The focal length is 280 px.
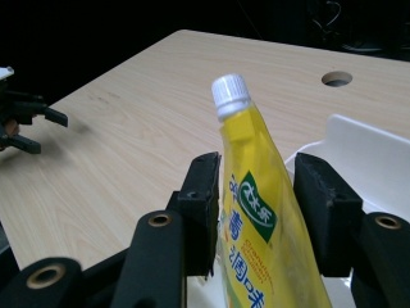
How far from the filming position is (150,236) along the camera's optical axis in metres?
0.06

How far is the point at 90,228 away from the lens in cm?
38.1

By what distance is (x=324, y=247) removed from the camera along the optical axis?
71 millimetres

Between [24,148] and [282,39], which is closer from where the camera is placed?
[24,148]

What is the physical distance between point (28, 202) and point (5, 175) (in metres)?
0.12

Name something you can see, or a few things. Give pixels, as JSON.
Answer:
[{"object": "white screw cap", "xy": [231, 94]}]

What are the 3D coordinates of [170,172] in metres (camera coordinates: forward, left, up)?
(0.410, 0.050, -0.027)

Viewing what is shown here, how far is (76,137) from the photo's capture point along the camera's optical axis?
0.56 metres

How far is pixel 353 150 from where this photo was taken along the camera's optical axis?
0.27 meters

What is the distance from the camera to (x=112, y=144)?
0.51 metres

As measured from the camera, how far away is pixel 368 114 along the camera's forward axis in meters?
0.37

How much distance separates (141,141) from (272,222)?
43.3 cm

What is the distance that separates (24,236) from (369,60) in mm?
606

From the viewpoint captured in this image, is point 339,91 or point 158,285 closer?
point 158,285

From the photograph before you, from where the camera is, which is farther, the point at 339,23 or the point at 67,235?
the point at 339,23

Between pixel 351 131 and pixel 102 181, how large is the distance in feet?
1.17

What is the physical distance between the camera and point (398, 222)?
63 mm

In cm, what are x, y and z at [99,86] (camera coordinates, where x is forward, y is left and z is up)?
(71.2, 25.9, 16.7)
